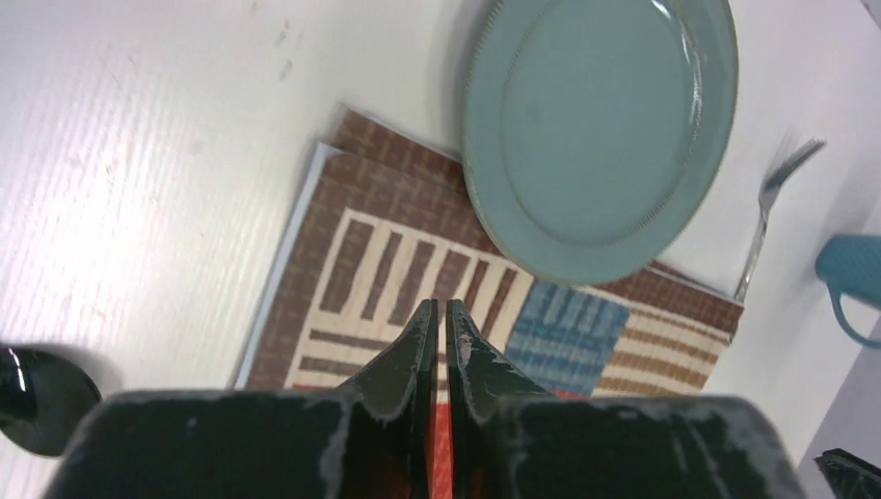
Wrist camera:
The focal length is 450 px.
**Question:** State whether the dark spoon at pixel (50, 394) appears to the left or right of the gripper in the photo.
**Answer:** left

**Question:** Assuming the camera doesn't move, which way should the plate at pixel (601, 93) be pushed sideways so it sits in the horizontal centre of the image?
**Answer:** left

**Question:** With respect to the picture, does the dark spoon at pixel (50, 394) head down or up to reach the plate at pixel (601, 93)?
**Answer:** up

